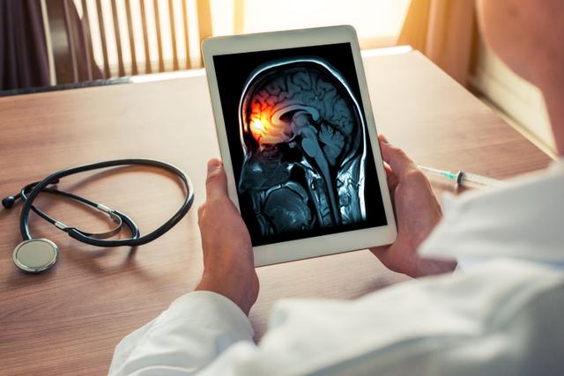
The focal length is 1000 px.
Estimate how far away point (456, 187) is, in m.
1.21
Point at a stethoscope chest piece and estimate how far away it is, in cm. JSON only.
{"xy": [35, 254], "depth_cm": 109.3}
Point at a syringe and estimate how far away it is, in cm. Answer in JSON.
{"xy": [464, 178], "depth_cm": 120.8}
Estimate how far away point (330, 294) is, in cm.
106.4
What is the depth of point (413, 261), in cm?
107.7
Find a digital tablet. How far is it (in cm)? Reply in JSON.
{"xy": [300, 143], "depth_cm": 110.8}
